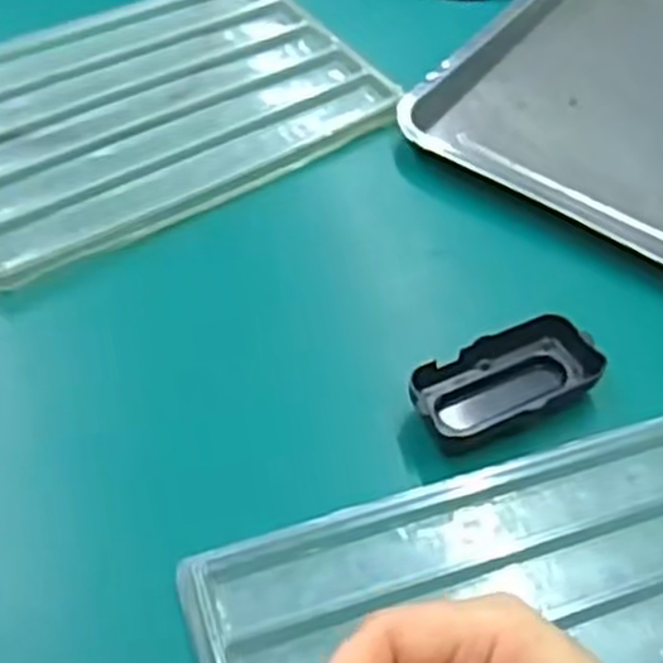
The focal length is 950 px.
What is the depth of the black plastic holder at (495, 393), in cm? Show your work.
Opposite edges: (422, 421), (592, 341)
True size ≈ 10.6 cm
Apparent size = √((592 − 422)² + (421 − 341)²) = 188 px
Depth = focal length × true size / apparent size = 950 × 10.6 / 188 = 53.6 cm
